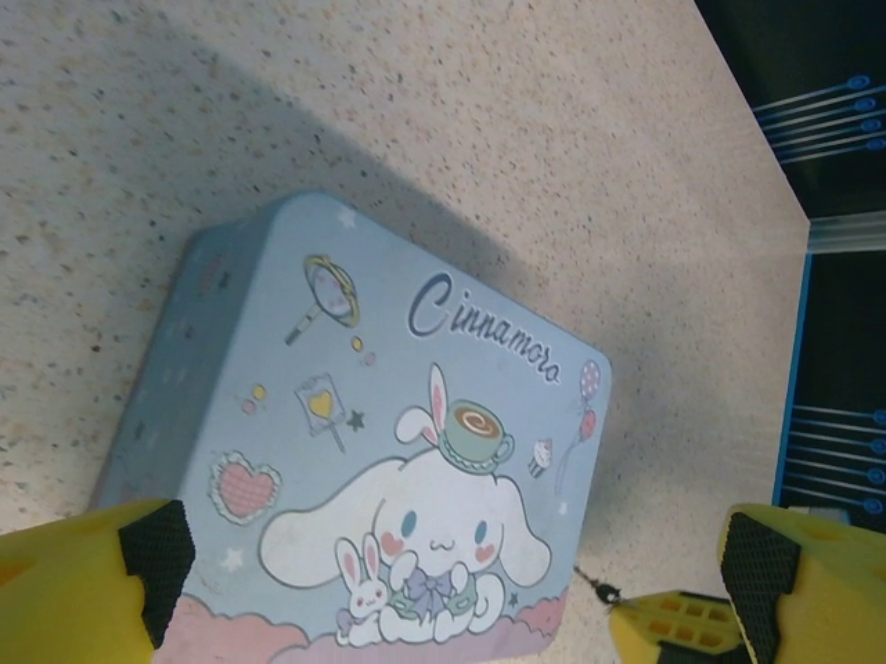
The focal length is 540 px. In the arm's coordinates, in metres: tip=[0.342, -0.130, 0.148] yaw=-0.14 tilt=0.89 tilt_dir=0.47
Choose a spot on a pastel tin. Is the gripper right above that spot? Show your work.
Pastel tin: pixel (348, 401)
Going straight down, the gripper lands at: (279, 462)
Offset right in the picture ≈ 0.020 m
Offset up in the picture ≈ 0.014 m
Picture right, in the arm's axes = (cos(yaw), sin(yaw)) = (cos(-0.14), sin(-0.14)) = (0.990, -0.140)
Picture up, in the arm's axes = (-sin(yaw), cos(yaw)) = (0.140, 0.990)
Move = offset right · picture right + offset up · picture up = 0.020 · (0.990, -0.140) + 0.014 · (0.140, 0.990) = (0.022, 0.011) m
Goal = tip + move = (0.342, -0.130) + (0.022, 0.011) = (0.364, -0.119) m
Length of the move = √(0.022² + 0.011²) = 0.025 m
Lined up (within 0.02 m)? 0.025 ≥ 0.02, so no
